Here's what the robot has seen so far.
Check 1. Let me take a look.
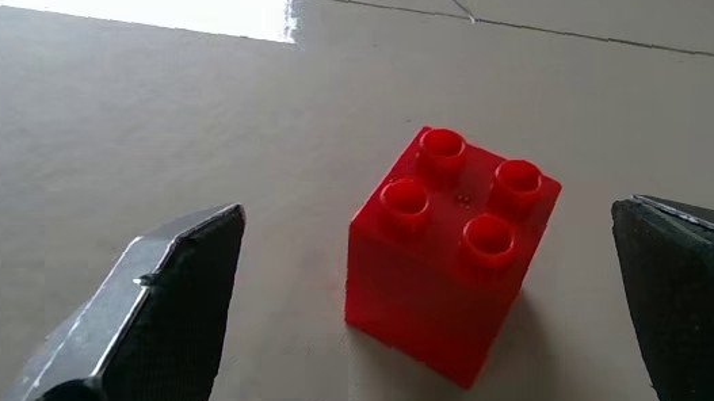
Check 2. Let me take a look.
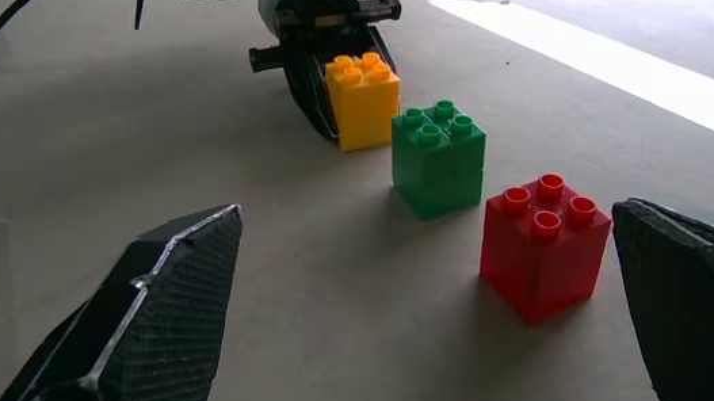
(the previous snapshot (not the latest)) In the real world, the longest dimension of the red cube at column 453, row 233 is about 4.9 cm.
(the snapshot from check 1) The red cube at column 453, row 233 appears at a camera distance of 10.4 cm.
